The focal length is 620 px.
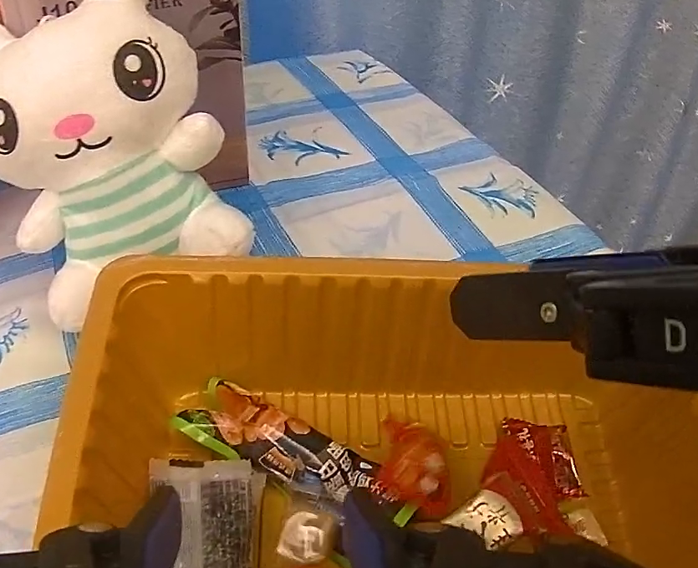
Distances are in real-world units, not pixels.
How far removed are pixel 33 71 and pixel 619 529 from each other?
35.2cm

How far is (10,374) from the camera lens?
0.958 feet

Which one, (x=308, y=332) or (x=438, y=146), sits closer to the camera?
(x=308, y=332)

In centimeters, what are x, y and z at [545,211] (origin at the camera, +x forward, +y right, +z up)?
(42.7, 14.0, 5.3)

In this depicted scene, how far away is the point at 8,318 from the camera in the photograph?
0.320 meters

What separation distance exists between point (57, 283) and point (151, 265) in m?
0.074

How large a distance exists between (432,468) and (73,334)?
203 mm

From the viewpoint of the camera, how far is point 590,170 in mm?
742

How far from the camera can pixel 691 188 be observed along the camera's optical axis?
85.8 cm

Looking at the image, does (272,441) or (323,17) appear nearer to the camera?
(272,441)

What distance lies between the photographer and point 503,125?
695 millimetres

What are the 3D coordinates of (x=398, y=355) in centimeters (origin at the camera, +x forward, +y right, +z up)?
(28.9, 2.3, -3.3)

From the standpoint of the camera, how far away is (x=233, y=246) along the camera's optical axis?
0.305m

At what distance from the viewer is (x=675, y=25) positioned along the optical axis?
0.660 meters

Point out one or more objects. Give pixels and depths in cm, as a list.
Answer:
- orange tray [690,456]: 23.7 cm

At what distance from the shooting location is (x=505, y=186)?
1.462 feet

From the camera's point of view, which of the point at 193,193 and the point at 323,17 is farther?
the point at 323,17
